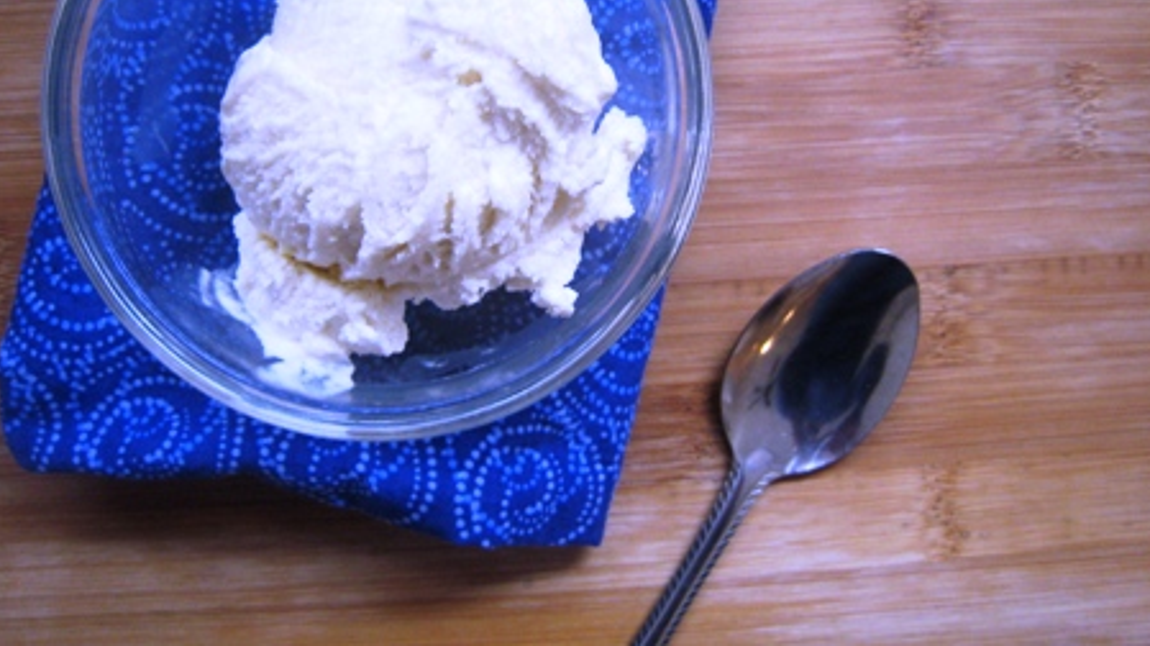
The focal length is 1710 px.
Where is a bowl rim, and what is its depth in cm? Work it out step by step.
Position in the image: (78, 180)
Opposite edges: (47, 149), (713, 108)
Apparent span = √((713 − 47)² + (149 − 108)²) = 667 px
Real span ≈ 11.9 cm
Depth = focal length × real span / apparent span = 1710 × 11.9 / 667 = 30.5 cm
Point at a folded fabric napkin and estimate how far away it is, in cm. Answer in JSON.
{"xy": [193, 431], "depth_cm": 31.4}
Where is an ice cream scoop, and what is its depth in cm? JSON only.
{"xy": [416, 134], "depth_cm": 28.2}
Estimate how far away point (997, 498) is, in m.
0.342
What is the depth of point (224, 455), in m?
0.313
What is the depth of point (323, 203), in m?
0.284
